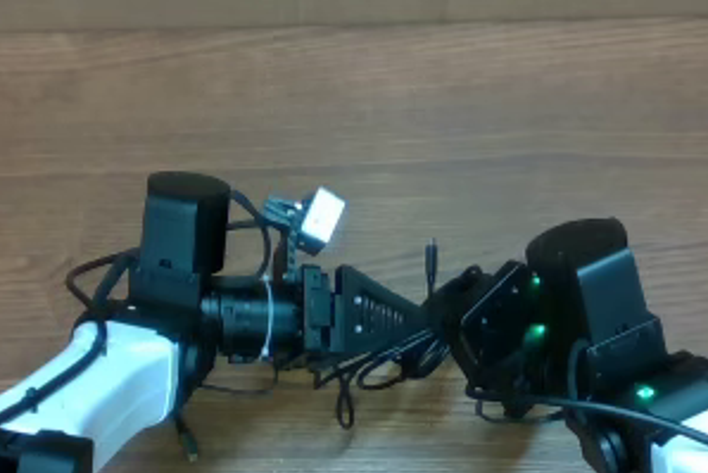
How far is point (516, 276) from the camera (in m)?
0.744
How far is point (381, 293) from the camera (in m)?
0.793
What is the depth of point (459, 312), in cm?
73.9
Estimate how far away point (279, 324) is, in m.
0.780
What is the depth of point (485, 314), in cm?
73.9
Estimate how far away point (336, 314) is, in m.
0.768
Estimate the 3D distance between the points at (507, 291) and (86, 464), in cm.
35.1
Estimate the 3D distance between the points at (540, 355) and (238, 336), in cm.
21.4
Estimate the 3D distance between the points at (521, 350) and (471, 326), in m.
0.038
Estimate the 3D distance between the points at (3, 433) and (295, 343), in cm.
30.3
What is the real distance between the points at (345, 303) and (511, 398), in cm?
13.7
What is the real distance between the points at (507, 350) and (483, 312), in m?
0.031
